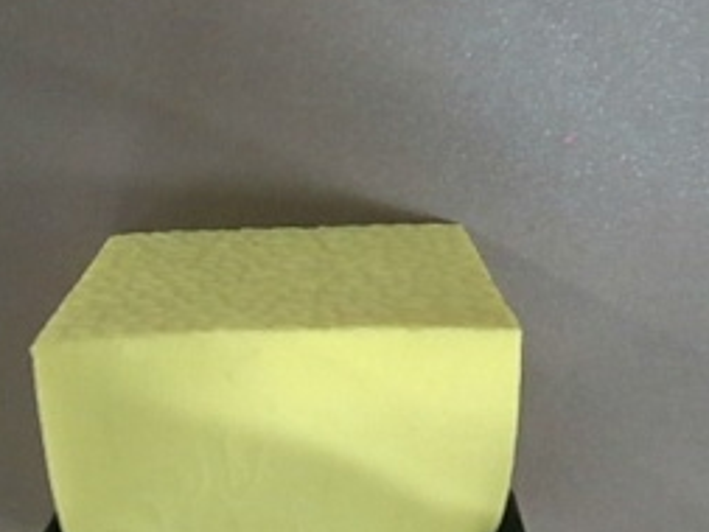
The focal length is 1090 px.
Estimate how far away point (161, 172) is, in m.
0.18
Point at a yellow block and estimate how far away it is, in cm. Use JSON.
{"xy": [281, 407], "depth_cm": 13.0}
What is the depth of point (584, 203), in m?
0.19
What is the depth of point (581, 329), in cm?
19.1
